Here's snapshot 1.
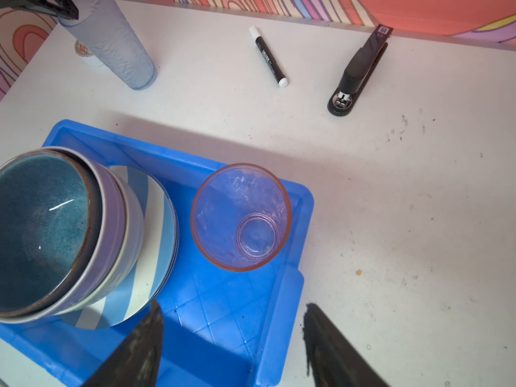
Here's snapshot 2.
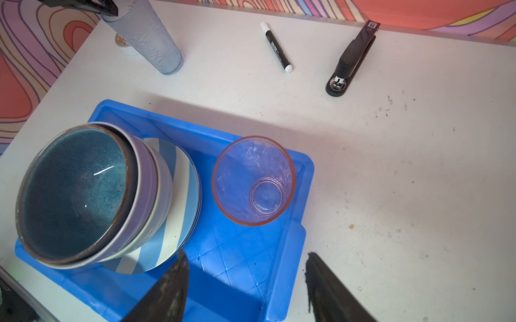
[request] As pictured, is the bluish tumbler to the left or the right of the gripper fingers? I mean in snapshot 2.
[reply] Left.
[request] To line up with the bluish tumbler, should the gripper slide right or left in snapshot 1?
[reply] Left.
